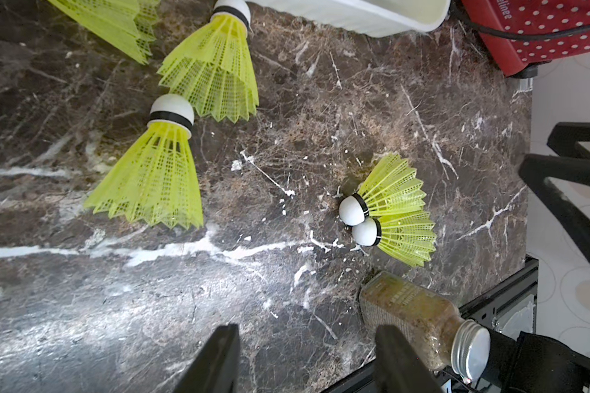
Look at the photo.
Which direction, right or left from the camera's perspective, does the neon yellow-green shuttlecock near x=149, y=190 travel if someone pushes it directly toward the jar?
right

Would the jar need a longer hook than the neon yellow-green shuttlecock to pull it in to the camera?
yes

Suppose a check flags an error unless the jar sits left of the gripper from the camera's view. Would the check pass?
no

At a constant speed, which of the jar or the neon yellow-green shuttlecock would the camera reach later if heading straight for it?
the jar

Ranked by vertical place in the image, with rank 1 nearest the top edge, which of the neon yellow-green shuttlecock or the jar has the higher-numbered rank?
the jar

